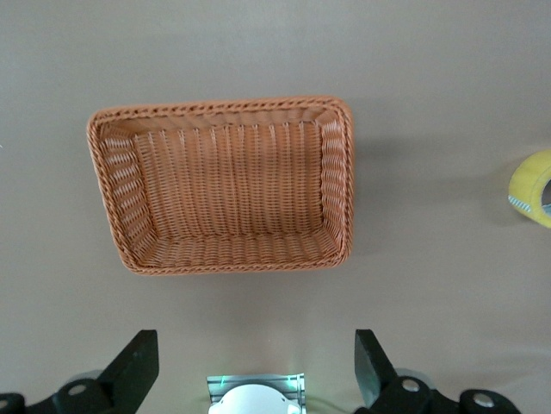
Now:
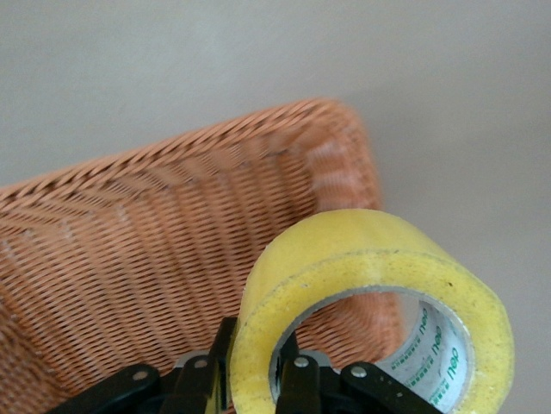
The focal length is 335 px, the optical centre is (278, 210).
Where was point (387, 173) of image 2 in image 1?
[368, 150]
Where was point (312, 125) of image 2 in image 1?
[327, 110]
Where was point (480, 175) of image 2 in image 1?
[426, 167]
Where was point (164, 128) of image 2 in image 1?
[248, 92]
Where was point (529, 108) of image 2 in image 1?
[465, 133]
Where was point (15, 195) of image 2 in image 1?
[175, 108]
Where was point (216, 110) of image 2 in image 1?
[279, 89]
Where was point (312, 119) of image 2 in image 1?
[327, 106]
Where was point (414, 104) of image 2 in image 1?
[393, 113]
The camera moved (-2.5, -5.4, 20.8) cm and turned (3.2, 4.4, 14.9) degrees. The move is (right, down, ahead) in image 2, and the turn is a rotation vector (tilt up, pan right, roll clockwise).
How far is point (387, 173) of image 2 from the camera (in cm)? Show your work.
In image 1: (368, 150)
Lens distortion: small
With the camera's turn undone = (368, 150) rotated by (-3.2, -4.4, -14.9) degrees = (325, 152)
Parallax in x = 325 - 387 = -62 px
Pixels from centre = 325 - 278 = 47 px
Depth = (focal length · move right - pixels from centre · move ahead) / parallax = (335 · (-2.5) - 47 · 20.8) / (-62) = (-837.5 - 977.6) / (-62) = -1815.1 / (-62) = 29.3 cm
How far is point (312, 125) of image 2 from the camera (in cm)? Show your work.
In image 1: (327, 110)
Lens distortion: small
With the camera's turn undone = (327, 110) rotated by (-3.2, -4.4, -14.9) degrees = (276, 125)
Parallax in x = 276 - 312 = -36 px
Pixels from centre = 276 - 278 = -2 px
Depth = (focal length · move right - pixels from centre · move ahead) / parallax = (335 · (-2.5) - (-2) · 20.8) / (-36) = (-837.5 - (-41.6)) / (-36) = -795.9 / (-36) = 22.1 cm
